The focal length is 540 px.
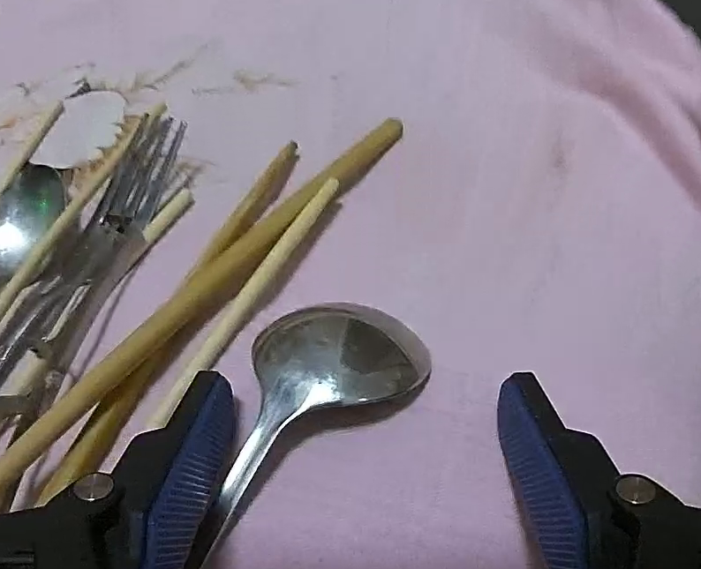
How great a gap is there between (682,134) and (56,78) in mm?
291

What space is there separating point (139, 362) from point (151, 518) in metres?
0.065

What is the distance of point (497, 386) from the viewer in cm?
13.4

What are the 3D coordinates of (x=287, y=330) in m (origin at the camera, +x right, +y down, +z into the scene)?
(-0.016, 0.012, 0.138)

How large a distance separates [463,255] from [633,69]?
143mm

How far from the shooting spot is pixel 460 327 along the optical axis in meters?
0.146

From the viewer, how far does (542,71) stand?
0.227m

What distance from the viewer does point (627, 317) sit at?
146 mm

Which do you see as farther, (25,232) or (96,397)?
(25,232)

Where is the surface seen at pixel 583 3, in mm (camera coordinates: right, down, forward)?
(129, -153, 251)

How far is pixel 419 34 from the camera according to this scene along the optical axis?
246 millimetres

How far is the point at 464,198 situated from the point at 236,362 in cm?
9.2

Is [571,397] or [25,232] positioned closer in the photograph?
[571,397]

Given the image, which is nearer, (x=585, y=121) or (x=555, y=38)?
(x=585, y=121)

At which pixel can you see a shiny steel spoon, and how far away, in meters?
[341, 358], 0.130 meters

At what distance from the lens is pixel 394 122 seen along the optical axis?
0.663 feet

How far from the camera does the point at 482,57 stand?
234 millimetres

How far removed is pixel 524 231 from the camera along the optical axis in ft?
0.548
